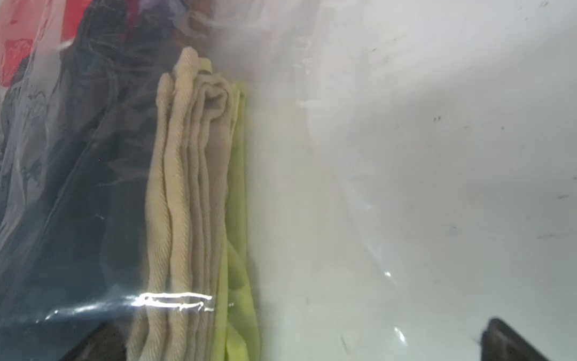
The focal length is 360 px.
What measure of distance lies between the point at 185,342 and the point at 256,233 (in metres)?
0.08

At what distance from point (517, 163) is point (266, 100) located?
0.552 feet

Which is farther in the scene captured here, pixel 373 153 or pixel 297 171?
pixel 297 171

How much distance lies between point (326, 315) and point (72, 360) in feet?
0.48

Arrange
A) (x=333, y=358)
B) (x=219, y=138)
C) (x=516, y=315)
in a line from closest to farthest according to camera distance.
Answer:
1. (x=516, y=315)
2. (x=333, y=358)
3. (x=219, y=138)

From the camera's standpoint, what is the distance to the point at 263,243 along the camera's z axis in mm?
246

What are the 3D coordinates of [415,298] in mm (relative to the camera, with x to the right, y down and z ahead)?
(63, 53, 185)

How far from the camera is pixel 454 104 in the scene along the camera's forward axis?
190mm

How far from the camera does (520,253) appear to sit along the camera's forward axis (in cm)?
16.3

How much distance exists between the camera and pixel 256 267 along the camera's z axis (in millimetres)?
245

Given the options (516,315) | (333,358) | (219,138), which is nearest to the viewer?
(516,315)

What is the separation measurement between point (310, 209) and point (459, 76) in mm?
113

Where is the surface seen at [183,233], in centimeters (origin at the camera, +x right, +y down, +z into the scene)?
(-5.6, 2.5, 19.8)

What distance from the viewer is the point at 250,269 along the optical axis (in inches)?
9.74

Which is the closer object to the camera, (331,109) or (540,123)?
(540,123)

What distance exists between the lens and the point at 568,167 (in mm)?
157

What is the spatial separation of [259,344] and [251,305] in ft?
0.07

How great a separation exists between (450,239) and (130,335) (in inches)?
6.26

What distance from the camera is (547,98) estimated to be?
0.17 m

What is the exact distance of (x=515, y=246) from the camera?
16.4 centimetres

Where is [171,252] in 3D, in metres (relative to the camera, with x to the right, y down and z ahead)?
(-0.061, 0.034, 0.196)

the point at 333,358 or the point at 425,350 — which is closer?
the point at 425,350

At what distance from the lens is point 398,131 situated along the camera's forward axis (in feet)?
0.67
